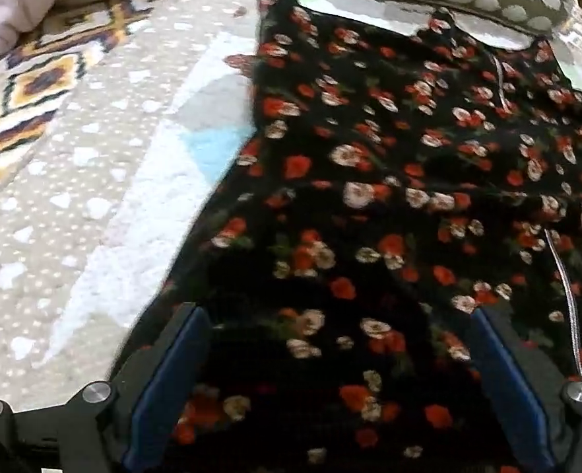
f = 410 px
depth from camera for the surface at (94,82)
Maybe 295 millimetres.

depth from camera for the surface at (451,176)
Maybe 262 millimetres.

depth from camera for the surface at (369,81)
Maybe 306 millimetres.

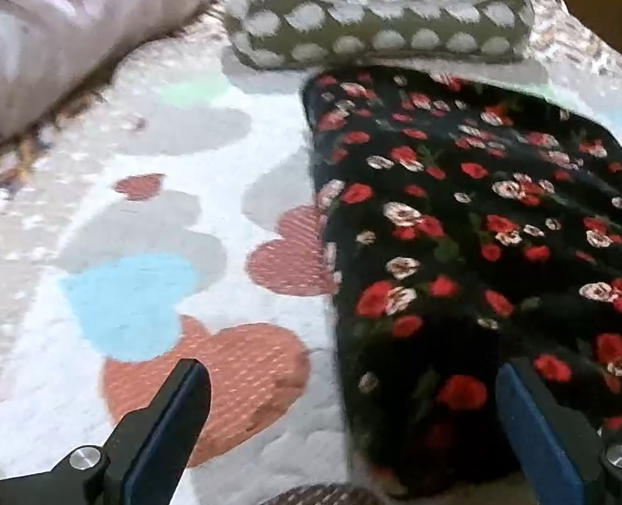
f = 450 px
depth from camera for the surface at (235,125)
Maybe 439 millimetres.

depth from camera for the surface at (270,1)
Maybe 474 millimetres.

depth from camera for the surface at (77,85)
Maybe 561 millimetres.

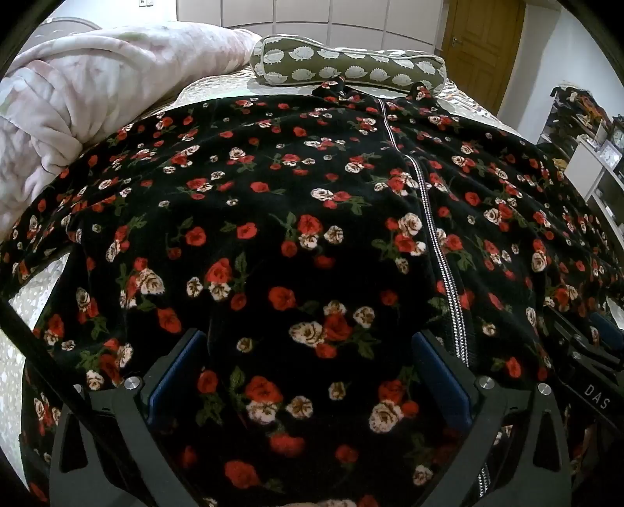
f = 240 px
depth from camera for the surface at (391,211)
Maybe 141 millimetres.

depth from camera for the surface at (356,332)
Maybe 106 millimetres.

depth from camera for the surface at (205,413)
Maybe 78 millimetres.

